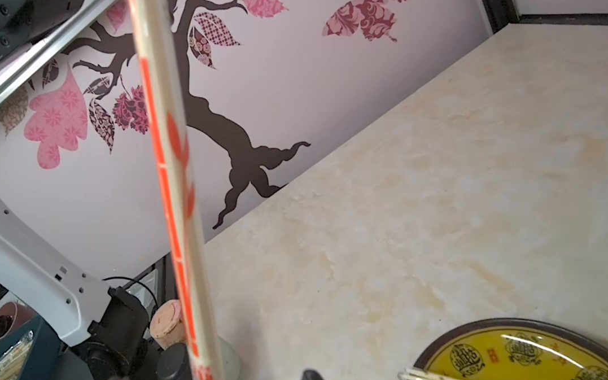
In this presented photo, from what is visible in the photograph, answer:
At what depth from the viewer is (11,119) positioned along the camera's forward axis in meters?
0.570

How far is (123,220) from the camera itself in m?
0.706

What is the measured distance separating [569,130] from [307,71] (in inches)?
15.28

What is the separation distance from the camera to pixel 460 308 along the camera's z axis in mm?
403

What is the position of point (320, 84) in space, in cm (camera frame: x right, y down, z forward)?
(2.2, -18.7, 74.4)

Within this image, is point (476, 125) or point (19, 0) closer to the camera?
point (19, 0)

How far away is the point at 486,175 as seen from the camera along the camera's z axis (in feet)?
1.679

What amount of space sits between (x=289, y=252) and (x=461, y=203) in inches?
8.95

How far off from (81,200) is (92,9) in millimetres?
329

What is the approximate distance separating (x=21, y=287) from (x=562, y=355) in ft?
1.542

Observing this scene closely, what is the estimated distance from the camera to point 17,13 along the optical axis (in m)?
0.182

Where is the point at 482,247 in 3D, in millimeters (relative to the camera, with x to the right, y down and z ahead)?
(172, 53, 442)

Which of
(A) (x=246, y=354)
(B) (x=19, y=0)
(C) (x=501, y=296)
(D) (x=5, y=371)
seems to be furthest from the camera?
(D) (x=5, y=371)

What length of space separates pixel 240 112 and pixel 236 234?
21.5 cm

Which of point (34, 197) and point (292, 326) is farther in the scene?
point (34, 197)

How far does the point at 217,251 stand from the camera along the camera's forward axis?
2.226 feet

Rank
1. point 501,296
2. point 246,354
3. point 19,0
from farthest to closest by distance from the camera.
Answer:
1. point 246,354
2. point 501,296
3. point 19,0

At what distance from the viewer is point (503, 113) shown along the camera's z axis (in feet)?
1.912

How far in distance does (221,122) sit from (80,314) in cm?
42.5

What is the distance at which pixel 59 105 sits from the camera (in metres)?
0.593

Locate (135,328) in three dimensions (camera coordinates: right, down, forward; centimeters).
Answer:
(-20.3, 15.7, 42.6)

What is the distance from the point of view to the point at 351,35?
73.1 centimetres

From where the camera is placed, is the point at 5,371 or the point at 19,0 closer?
the point at 19,0
